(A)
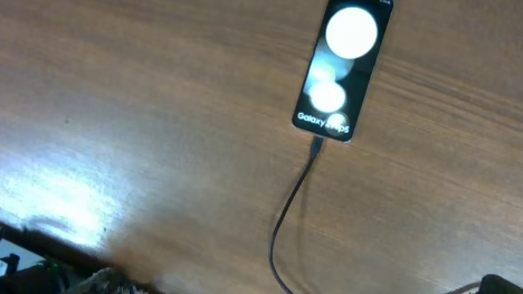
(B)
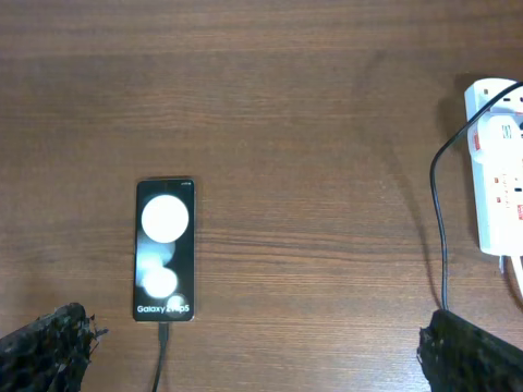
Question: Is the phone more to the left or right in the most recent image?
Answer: left

